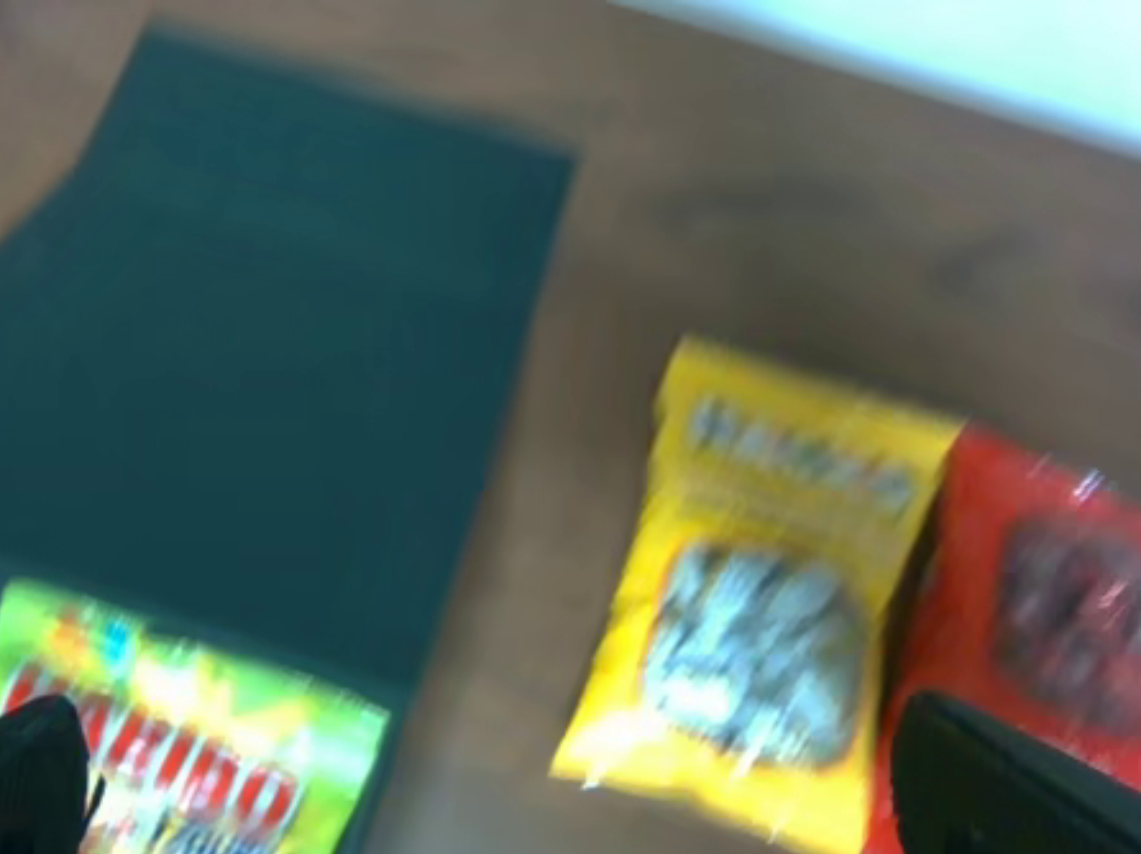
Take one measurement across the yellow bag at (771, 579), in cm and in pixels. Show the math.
Physical size ~ 17.1 cm
Endpoints: (706, 810), (828, 382)
Apparent size = sqrt((828 - 706)**2 + (810 - 382)**2) = 445 px
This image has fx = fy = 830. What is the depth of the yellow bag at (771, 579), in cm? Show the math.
Distance = focal length * physical size / apparent size = 830 * 17.1 / 445 = 31.9 cm
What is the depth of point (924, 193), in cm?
37.3
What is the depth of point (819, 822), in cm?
29.0
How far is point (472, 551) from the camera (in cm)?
32.4
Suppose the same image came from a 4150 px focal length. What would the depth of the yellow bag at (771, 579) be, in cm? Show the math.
Distance = focal length * physical size / apparent size = 4150 * 17.1 / 445 = 159.5 cm
